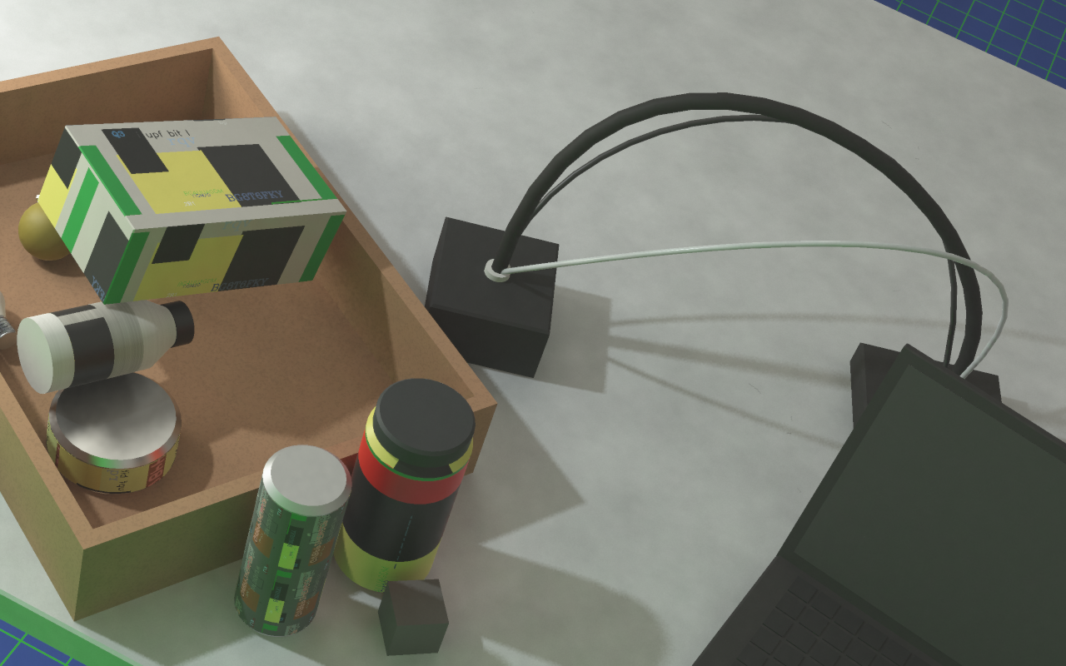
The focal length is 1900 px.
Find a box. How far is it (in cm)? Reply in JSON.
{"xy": [188, 206], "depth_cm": 123.5}
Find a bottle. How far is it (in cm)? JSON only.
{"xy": [99, 341], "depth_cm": 121.8}
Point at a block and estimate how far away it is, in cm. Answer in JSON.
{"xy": [413, 617], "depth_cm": 119.4}
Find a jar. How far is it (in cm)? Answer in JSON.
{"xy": [405, 483], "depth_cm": 115.6}
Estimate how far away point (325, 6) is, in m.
1.65
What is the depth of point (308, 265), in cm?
133.0
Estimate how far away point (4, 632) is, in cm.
212.8
